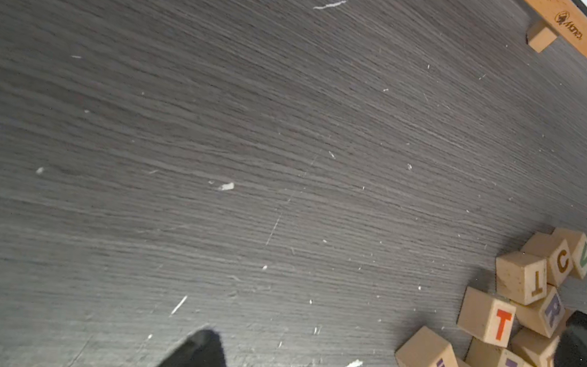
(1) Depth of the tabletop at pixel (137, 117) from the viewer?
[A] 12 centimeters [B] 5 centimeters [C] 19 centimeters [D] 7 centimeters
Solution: C
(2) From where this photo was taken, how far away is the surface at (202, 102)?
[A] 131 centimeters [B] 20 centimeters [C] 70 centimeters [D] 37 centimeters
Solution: B
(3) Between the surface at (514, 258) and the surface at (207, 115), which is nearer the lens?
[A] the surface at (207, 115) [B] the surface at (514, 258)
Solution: A
